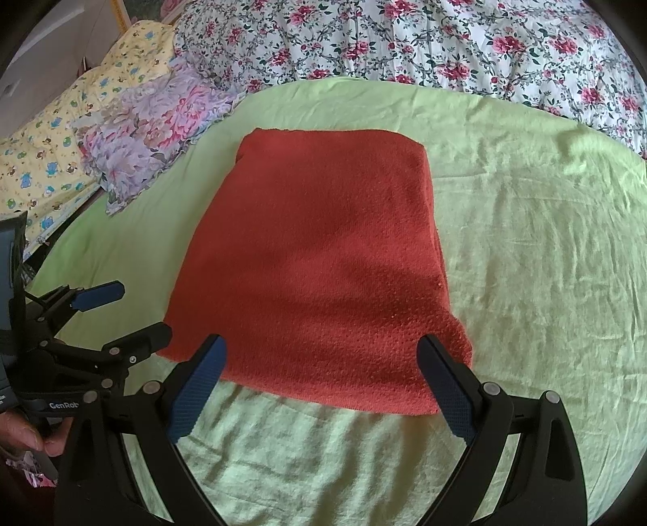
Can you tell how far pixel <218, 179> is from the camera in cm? 34.7 cm.
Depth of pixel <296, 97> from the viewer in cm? 40.3 cm.
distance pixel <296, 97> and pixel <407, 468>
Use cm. 55.2 cm.
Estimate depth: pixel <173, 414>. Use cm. 5.8 cm.
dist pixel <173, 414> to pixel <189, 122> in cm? 58.8 cm.
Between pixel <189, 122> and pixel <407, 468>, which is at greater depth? Pixel <189, 122>.
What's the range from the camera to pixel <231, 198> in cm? 23.6 cm.
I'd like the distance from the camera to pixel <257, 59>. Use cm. 38.7 cm.
